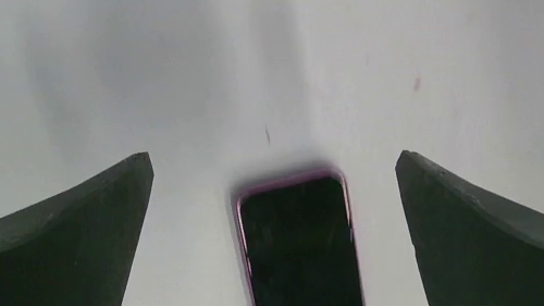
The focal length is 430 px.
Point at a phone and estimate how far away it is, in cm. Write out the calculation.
Position in the image: (294, 220)
Edges: (249, 281), (357, 263)
Size in the image = √((357 − 249)² + (281 − 263)²) = 109 px
True size ≈ 7.1 cm
Distance = focal length × true size ÷ size in the image = 430 × 7.1 ÷ 109 = 28.0 cm
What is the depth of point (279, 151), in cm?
26.4
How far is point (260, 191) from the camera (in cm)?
25.7
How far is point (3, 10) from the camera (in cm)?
22.2
